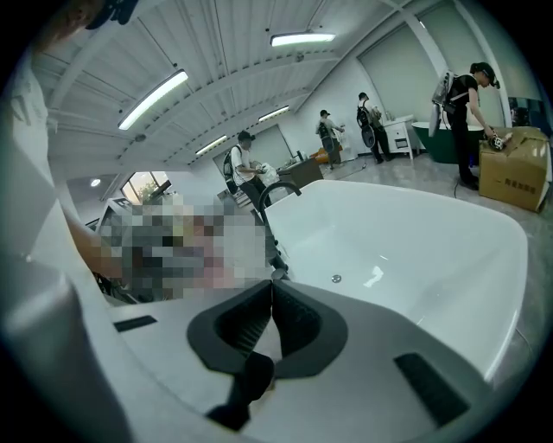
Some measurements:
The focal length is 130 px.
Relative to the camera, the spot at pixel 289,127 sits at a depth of 456 centimeters.
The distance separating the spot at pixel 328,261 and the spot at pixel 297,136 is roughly 521 centimeters.
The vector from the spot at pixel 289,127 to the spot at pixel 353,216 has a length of 509 centimeters.
